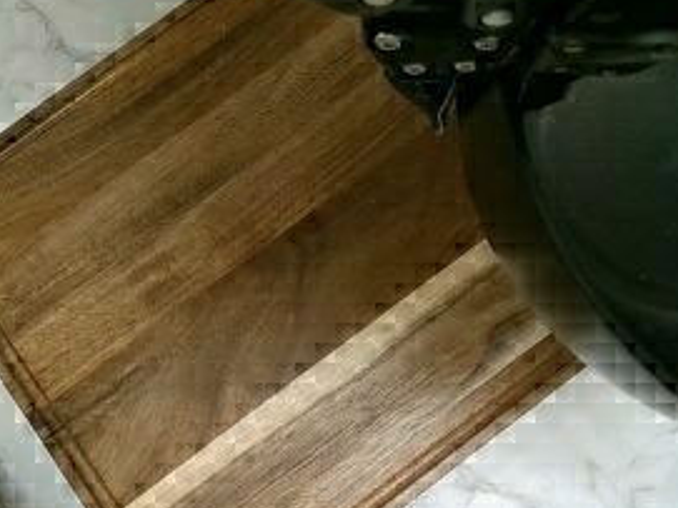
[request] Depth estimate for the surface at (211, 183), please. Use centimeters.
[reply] About 44.8 cm.
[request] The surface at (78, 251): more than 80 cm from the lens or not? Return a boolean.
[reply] False
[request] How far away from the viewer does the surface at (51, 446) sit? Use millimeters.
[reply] About 427 mm.
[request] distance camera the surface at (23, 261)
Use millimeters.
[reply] About 442 mm.
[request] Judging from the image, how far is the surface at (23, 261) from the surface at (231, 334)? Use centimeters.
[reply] About 12.8 cm.
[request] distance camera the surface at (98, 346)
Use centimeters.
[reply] About 43.3 cm.
